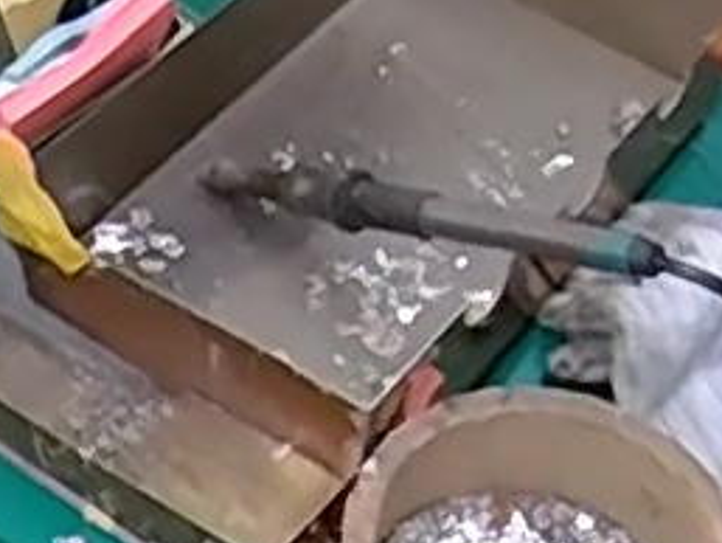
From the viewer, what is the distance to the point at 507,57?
27.14 inches

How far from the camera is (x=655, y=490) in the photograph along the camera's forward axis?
0.523 meters

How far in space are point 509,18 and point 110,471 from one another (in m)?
0.304

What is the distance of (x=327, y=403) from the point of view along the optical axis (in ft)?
1.634

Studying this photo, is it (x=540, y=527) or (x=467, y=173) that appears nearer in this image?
(x=540, y=527)

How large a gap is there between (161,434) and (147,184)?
0.132m

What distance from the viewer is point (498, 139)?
2.161ft

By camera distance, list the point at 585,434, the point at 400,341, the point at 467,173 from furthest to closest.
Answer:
1. the point at 467,173
2. the point at 400,341
3. the point at 585,434

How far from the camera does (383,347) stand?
582mm

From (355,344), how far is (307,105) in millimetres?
127

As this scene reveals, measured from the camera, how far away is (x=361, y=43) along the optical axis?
2.254 ft

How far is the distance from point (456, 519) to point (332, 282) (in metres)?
0.109

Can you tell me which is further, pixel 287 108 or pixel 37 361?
pixel 287 108

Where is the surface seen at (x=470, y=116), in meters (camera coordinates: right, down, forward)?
(0.046, -0.066, 0.666)

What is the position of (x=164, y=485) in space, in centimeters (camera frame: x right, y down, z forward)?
(-6.4, 6.9, 50.9)

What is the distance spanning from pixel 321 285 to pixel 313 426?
100 millimetres

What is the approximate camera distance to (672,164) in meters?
0.670

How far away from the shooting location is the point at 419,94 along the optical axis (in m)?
0.673

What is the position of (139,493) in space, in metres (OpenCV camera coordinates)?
(-0.071, 0.071, 0.504)

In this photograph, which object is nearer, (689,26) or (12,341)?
(12,341)

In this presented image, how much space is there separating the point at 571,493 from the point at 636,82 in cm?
20.2

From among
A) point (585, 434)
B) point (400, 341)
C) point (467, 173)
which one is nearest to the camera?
point (585, 434)

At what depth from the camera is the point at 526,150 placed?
655mm
